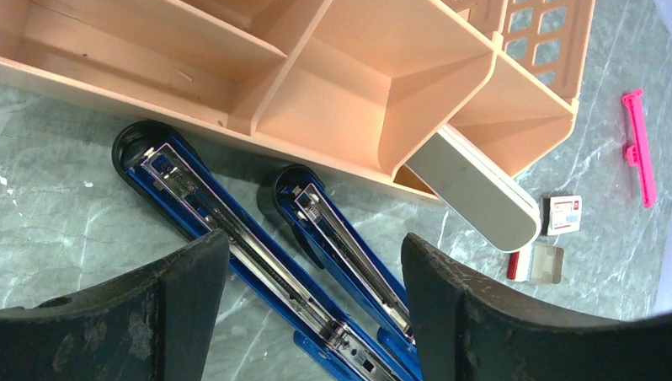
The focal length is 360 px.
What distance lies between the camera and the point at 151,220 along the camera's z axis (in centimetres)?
16.2

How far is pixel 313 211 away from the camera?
0.19 meters

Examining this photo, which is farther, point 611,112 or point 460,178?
point 611,112

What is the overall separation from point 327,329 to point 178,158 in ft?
0.38

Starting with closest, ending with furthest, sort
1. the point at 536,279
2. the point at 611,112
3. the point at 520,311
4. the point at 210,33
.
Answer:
the point at 520,311, the point at 210,33, the point at 536,279, the point at 611,112

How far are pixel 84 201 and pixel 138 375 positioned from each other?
99 millimetres

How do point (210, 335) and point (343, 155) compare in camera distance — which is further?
point (343, 155)

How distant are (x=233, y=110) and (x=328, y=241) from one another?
0.08 metres

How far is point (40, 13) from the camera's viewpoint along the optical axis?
0.414 feet

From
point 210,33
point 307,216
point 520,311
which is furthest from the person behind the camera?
point 307,216

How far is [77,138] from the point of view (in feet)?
0.47

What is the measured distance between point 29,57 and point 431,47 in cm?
15.6

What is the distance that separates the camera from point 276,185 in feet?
0.59

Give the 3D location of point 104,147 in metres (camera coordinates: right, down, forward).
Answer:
(-0.098, -0.018, 0.150)

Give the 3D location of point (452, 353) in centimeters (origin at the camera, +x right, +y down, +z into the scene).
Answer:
(2.9, 4.0, 8.9)

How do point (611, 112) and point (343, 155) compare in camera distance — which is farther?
point (611, 112)

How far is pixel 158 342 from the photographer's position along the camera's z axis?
0.284ft

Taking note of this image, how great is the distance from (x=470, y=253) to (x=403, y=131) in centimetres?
16.1

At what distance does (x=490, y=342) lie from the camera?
0.07 m

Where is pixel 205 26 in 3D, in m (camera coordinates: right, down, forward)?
(-0.042, -0.053, 0.116)

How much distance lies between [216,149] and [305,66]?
5.9cm

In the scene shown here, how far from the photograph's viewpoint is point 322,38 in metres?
0.17

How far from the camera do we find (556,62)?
215 mm
